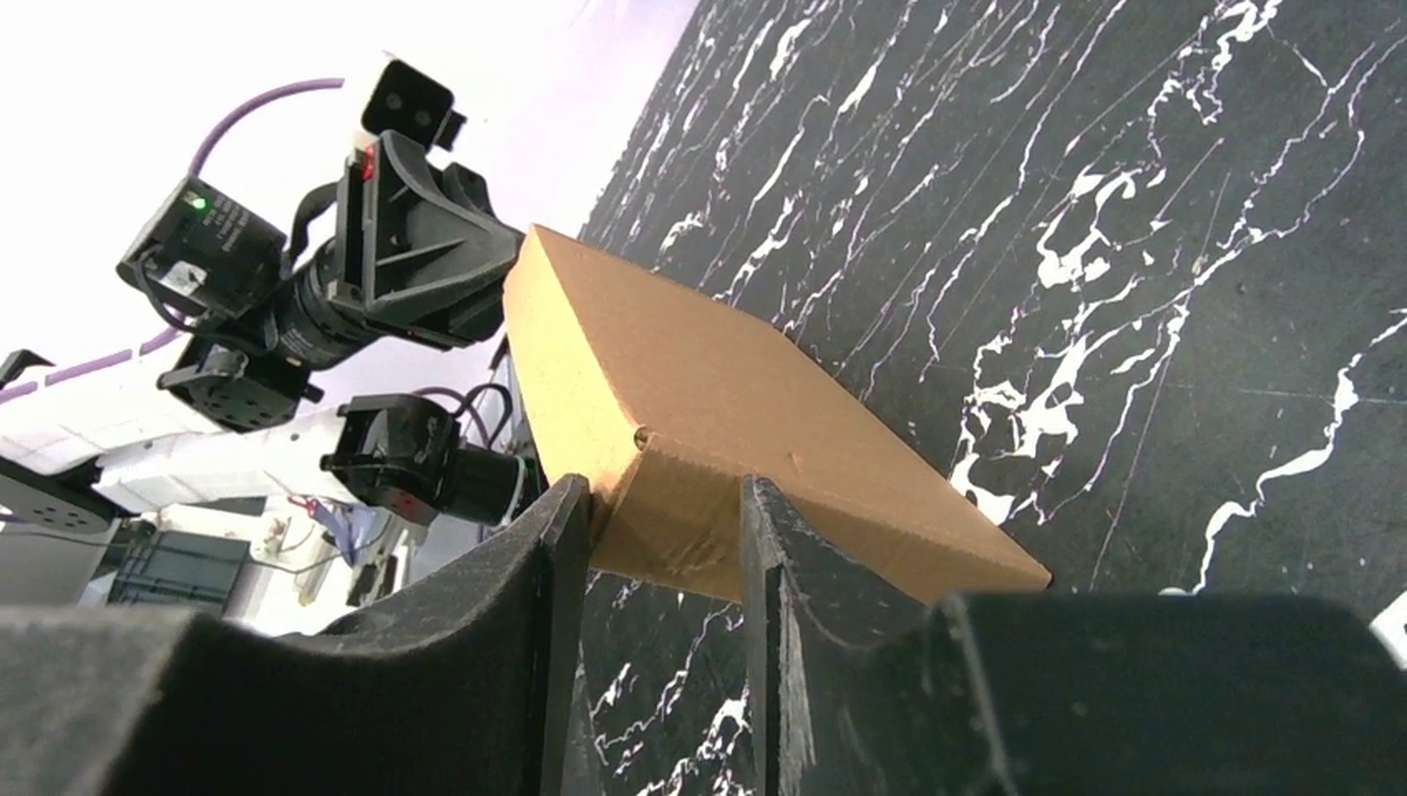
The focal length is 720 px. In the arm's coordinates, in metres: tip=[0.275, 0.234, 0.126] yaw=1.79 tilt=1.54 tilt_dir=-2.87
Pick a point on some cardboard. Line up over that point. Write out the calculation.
Cardboard: pixel (681, 402)
Going straight down, the gripper lands at: (667, 490)
Offset right in the image ≈ -0.005 m
Offset up in the image ≈ 0.029 m
Image right, in the arm's axes = (cos(yaw), sin(yaw)) = (cos(1.79), sin(1.79)) = (-0.217, 0.976)
Image up, in the arm's axes = (-sin(yaw), cos(yaw)) = (-0.976, -0.217)
Move = offset right * image right + offset up * image up = -0.005 * (-0.217, 0.976) + 0.029 * (-0.976, -0.217) = (-0.027, -0.011) m
Goal = tip + move = (0.275, 0.234) + (-0.027, -0.011) = (0.248, 0.223) m
Distance to move = sqrt((-0.027)^2 + (-0.011)^2) = 0.029 m
Lined up to begin with (within 0.02 m)? 0.029 >= 0.02, so no
